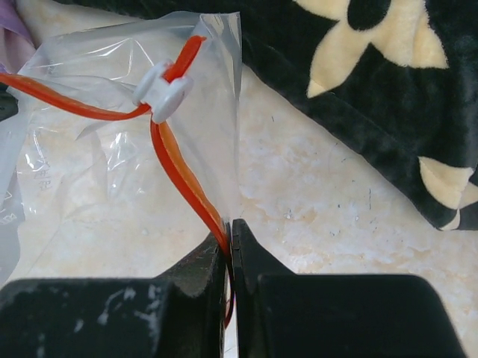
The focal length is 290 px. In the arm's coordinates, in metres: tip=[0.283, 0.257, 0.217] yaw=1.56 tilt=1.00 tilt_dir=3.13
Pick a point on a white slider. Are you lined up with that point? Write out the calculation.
White slider: pixel (163, 89)
Where the gripper would land, going straight down: (233, 219)
Offset right in the picture ≈ -0.022 m
Offset up in the picture ≈ 0.043 m
Picture right, in the arm's axes = (cos(yaw), sin(yaw)) = (cos(1.56), sin(1.56)) = (0.011, 1.000)
Picture up, in the arm's axes = (-sin(yaw), cos(yaw)) = (-1.000, 0.011)
Move = offset right * picture right + offset up * picture up = -0.022 * (0.011, 1.000) + 0.043 * (-1.000, 0.011) = (-0.043, -0.022) m
New position = tip + move = (0.283, 0.257) + (-0.043, -0.022) = (0.240, 0.235) m
Length of the move = sqrt((-0.043)^2 + (-0.022)^2) = 0.048 m
Lined up (within 0.02 m)? 0.048 >= 0.02, so no
